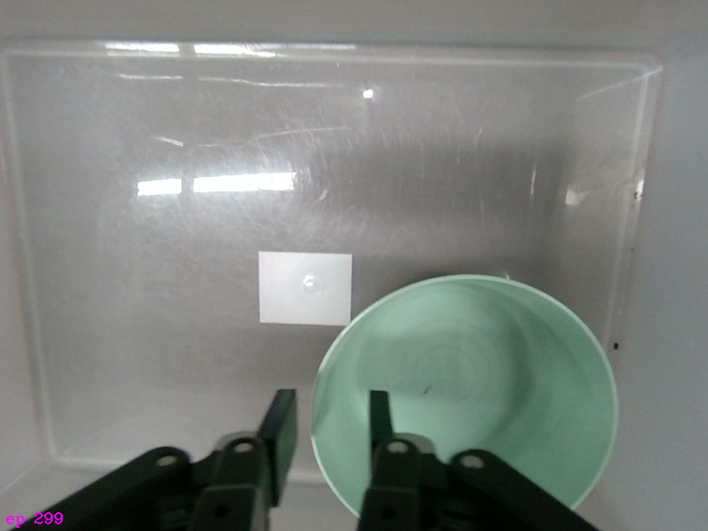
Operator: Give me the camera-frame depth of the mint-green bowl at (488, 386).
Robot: 0.214 m.
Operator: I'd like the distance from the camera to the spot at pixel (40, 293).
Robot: 0.214 m.
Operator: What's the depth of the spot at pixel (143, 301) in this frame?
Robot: 0.213 m.
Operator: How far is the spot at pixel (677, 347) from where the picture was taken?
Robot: 0.204 m.
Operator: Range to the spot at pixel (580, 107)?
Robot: 0.187 m.
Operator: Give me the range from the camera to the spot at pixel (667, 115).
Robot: 0.181 m.
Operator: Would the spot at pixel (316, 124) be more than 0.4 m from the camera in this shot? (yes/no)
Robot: No.
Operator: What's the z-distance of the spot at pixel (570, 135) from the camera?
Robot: 0.189 m.
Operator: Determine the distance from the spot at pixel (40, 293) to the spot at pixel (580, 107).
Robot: 0.272 m.
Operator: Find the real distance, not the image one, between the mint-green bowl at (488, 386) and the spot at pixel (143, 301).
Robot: 0.178 m.
